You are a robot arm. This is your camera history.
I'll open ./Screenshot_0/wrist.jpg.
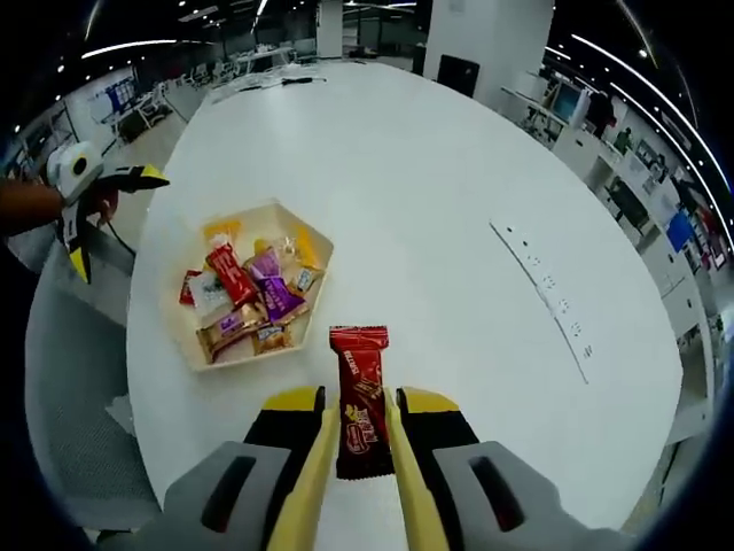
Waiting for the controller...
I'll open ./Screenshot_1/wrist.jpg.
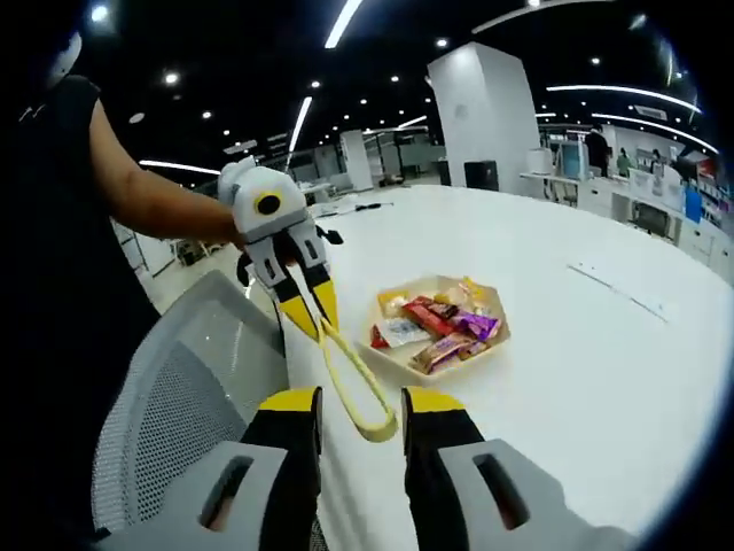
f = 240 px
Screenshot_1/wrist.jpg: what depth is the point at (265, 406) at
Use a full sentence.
The point at (265, 406) appears at a camera distance of 80 mm.
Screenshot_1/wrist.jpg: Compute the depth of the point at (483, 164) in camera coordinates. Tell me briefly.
The point at (483, 164) is at a depth of 2316 mm.
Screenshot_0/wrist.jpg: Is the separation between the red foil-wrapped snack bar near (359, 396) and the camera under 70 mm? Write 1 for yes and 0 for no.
0
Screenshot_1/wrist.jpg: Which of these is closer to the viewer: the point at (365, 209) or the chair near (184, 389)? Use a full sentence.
Between the point at (365, 209) and the chair near (184, 389), the one closer to the camera is the chair near (184, 389).
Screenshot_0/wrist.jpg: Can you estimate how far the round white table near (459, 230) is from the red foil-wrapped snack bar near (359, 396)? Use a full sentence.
The real-world distance between the red foil-wrapped snack bar near (359, 396) and the round white table near (459, 230) is approximately 283 mm.
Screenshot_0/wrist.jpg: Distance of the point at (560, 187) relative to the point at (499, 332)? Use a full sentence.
The actual distance between the point at (499, 332) and the point at (560, 187) is close to 520 mm.
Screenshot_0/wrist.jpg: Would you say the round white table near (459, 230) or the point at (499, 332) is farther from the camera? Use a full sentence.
Between the round white table near (459, 230) and the point at (499, 332), the more distant from the lens is the round white table near (459, 230).
